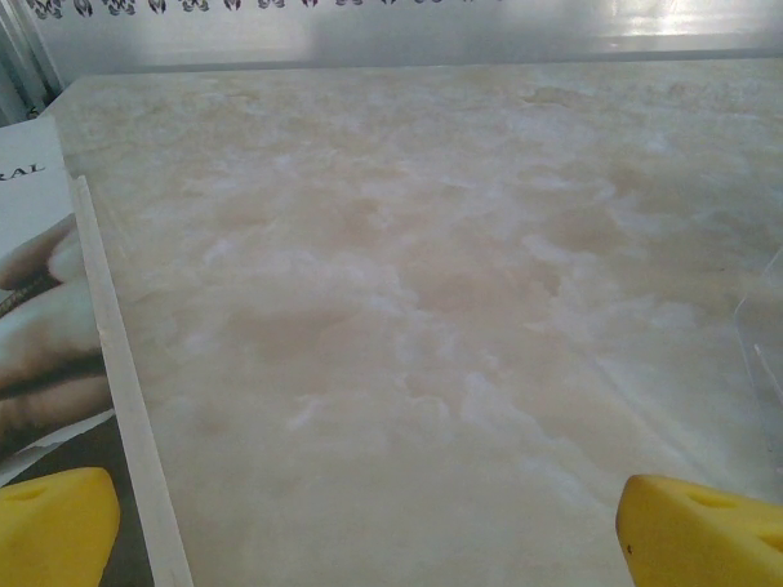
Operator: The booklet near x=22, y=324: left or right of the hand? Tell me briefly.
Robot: Pretty sure it's left.
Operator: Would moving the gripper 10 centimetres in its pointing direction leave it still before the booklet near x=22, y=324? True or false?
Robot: False
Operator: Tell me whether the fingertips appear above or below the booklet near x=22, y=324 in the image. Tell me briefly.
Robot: In the image, the fingertips are below the booklet near x=22, y=324.
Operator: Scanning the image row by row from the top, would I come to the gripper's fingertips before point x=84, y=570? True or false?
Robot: True.
